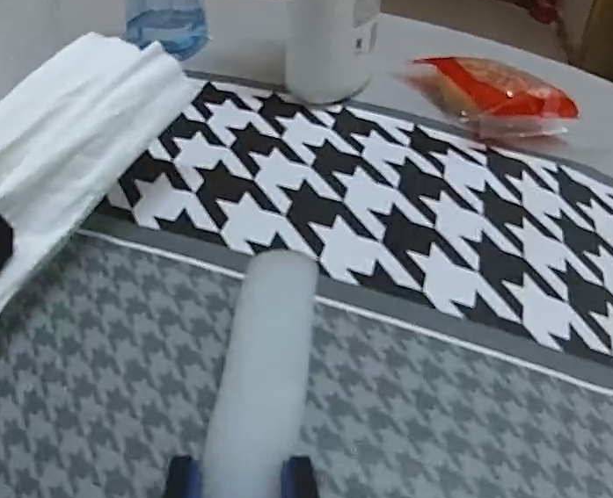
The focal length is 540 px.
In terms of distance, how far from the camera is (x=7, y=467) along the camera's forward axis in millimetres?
116

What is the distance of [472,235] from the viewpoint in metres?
0.20

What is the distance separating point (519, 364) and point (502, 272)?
0.04 m

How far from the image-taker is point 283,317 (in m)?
0.15

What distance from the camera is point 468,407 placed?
0.471 feet

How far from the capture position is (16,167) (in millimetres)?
139

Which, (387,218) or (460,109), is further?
(460,109)

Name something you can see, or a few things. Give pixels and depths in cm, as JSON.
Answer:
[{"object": "cloth", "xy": [589, 438], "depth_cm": 13.9}, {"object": "white foam cylinder", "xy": [260, 371], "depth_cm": 13.6}]

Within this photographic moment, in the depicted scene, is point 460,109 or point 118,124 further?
point 460,109

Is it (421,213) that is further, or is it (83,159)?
(421,213)

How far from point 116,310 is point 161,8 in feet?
0.65

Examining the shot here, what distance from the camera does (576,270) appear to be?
19.2 centimetres

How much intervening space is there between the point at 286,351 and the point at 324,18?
0.16m

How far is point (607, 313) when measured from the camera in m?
0.18

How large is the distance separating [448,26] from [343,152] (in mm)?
2728

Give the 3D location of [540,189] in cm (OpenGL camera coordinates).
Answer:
(10.6, 3.0, -22.7)

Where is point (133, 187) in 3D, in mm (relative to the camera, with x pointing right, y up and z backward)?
(-67, 25, -203)

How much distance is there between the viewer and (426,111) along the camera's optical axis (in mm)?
266
